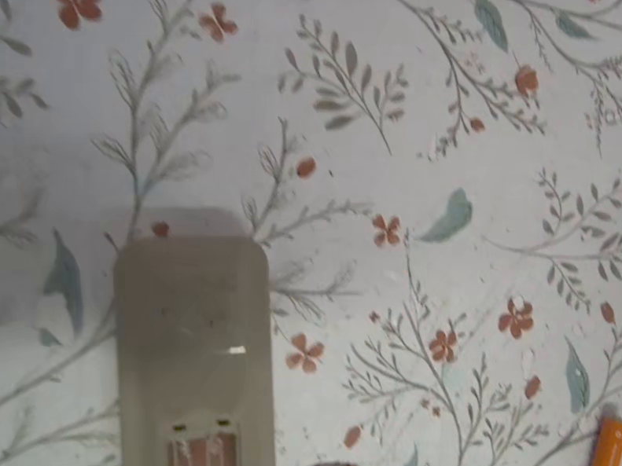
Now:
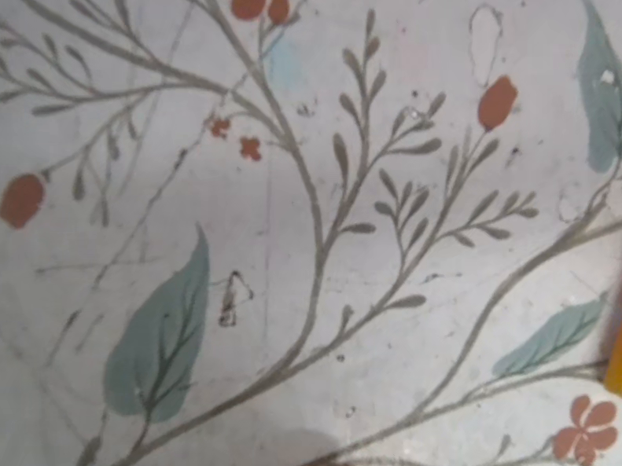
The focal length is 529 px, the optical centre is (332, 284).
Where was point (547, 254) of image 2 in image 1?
[553, 451]
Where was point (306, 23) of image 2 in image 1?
[459, 360]
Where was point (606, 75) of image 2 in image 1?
[577, 372]
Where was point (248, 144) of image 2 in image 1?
[435, 409]
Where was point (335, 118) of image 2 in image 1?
[468, 397]
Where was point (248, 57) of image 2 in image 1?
[438, 375]
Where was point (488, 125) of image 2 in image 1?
[529, 396]
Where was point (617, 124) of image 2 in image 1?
[582, 392]
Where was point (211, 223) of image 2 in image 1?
[419, 443]
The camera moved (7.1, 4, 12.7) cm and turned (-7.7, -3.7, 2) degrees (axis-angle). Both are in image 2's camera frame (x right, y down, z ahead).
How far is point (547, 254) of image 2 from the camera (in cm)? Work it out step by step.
In image 1: (553, 451)
Lens distortion: small, but non-square pixels can throw off triangulation
Depth by eye ~ 10.6 cm
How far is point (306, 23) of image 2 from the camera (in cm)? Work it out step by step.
In image 1: (459, 360)
Lens distortion: small, but non-square pixels can throw off triangulation
Depth by eye ~ 9.0 cm
